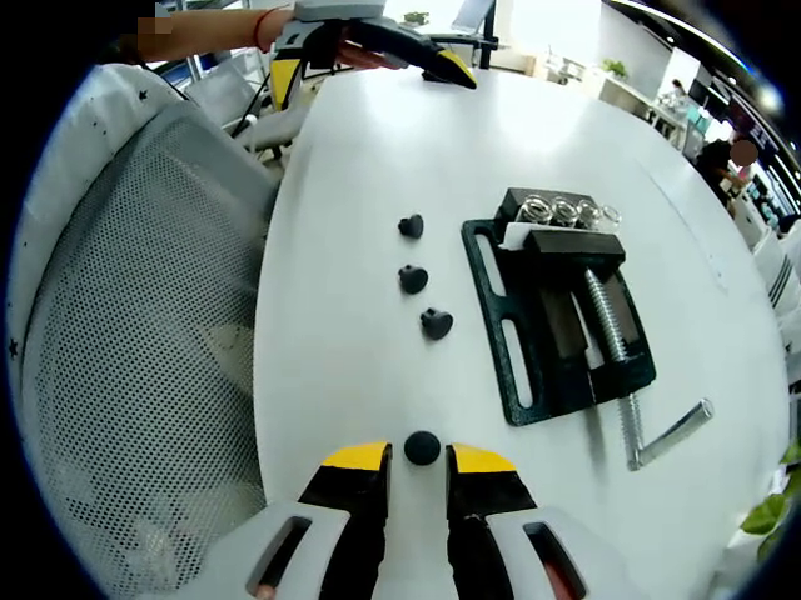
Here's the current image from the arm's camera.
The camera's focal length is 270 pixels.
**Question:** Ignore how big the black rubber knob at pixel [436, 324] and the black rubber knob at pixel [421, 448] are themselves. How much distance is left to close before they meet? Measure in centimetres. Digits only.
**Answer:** 5.3

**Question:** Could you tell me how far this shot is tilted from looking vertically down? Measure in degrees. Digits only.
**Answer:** 28

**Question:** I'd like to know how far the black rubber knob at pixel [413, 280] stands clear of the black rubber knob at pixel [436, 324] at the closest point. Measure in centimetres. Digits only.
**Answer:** 1.6

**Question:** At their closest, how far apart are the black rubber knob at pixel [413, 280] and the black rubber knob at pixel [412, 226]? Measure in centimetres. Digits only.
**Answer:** 2.9

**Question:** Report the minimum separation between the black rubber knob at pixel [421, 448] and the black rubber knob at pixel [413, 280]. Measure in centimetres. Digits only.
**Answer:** 8.5

